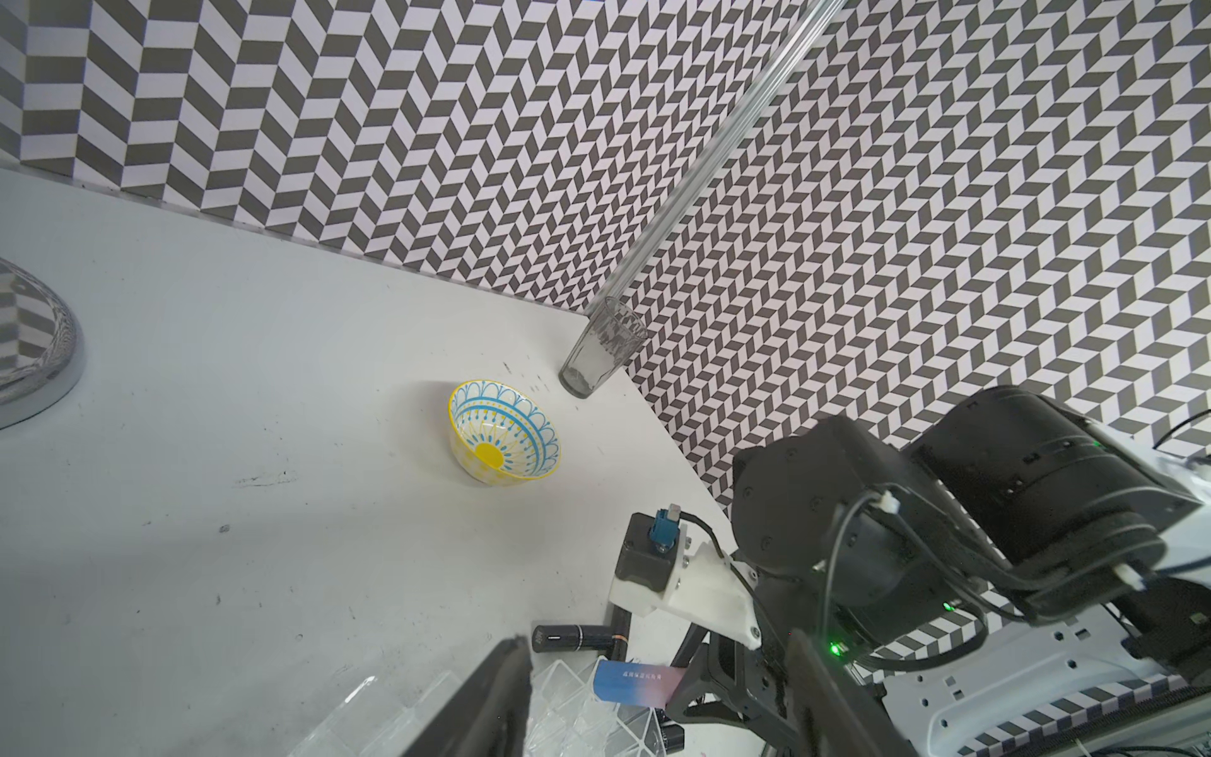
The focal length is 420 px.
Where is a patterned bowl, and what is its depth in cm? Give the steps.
Pixel: (502, 434)
Opposite edges: (504, 384), (504, 485)
Size in the image = 485 - 384 = 101 px
Real size ~ 11.2 cm
Depth = focal length * real size / size in the image = 420 * 11.2 / 101 = 46.6 cm
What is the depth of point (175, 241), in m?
0.380
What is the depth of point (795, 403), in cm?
74.4
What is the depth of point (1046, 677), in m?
0.320
